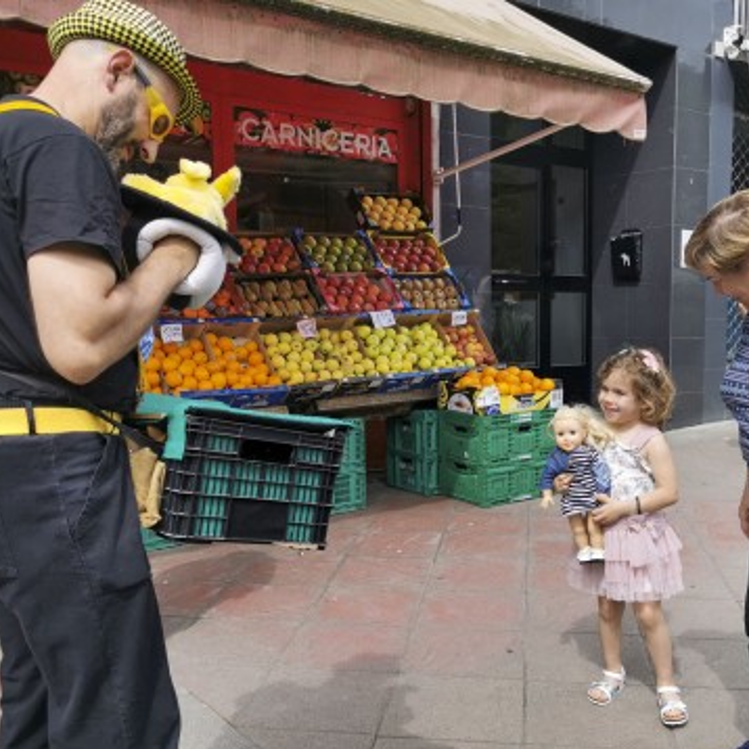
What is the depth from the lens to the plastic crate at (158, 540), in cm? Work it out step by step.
Opposite edges: (142, 528), (175, 547)
True size across the view: about 22.2 cm
Size in pixels = sqrt((175 - 142)^2 + (547 - 528)^2) = 38 px
Focal length: about 980 px
Depth = focal length * true size / size in pixels = 980 * 22.2 / 38 = 572.5 cm
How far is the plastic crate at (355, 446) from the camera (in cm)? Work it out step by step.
Opposite edges: (354, 418), (354, 471)
True size across the view: about 36.1 cm
Size in pixels = 471 - 418 = 53 px
Depth = focal length * true size / size in pixels = 980 * 36.1 / 53 = 667.5 cm
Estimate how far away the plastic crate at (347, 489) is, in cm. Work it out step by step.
Opposite edges: (342, 464), (342, 514)
True size across the view: about 33.0 cm
Size in pixels = 514 - 464 = 50 px
Depth = focal length * true size / size in pixels = 980 * 33.0 / 50 = 646.8 cm
